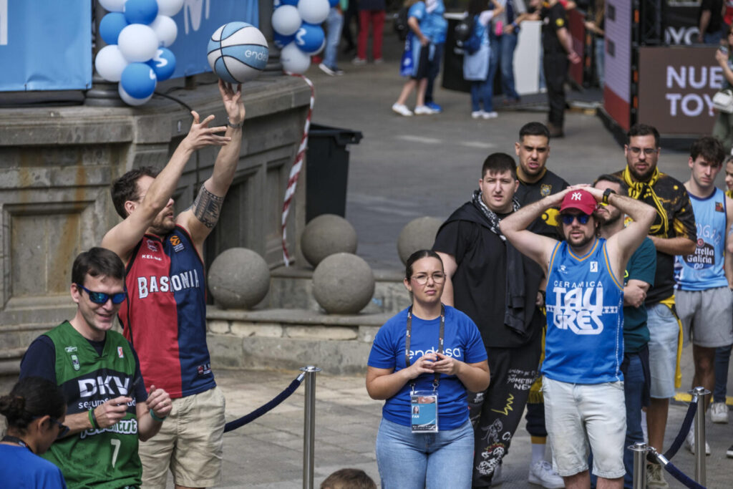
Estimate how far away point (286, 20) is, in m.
22.77
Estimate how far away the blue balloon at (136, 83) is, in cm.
1753.1
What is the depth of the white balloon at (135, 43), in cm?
1726.6
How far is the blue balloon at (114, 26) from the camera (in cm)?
1748.4
